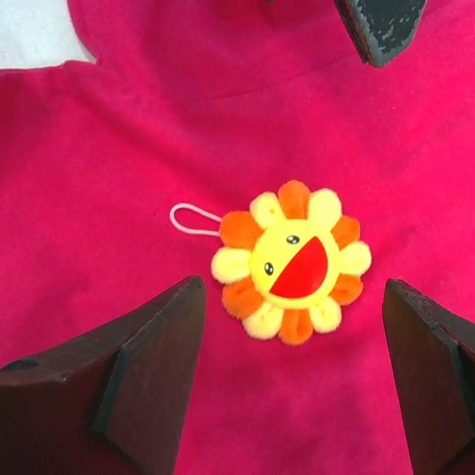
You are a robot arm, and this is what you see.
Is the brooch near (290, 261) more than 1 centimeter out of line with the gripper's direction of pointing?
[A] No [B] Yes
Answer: B
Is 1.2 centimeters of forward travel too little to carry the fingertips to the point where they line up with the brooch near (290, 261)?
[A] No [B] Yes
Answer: B
